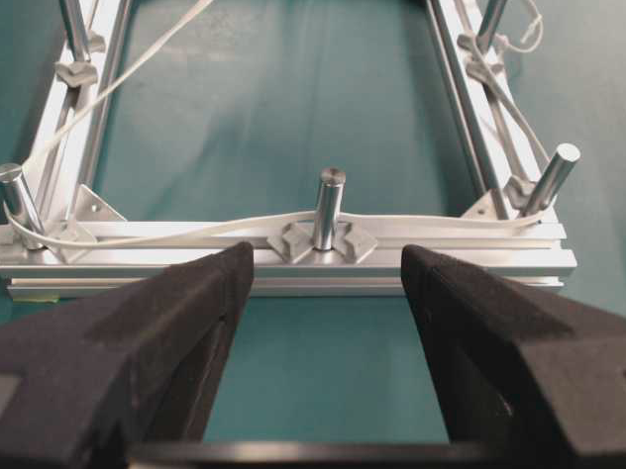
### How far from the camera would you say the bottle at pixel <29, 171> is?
not found

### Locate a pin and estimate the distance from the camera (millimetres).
<328, 207>, 309 millimetres

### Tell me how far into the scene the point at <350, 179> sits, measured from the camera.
about 415 millimetres

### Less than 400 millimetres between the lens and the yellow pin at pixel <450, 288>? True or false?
no yellow pin visible

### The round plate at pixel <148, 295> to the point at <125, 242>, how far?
round plate not visible

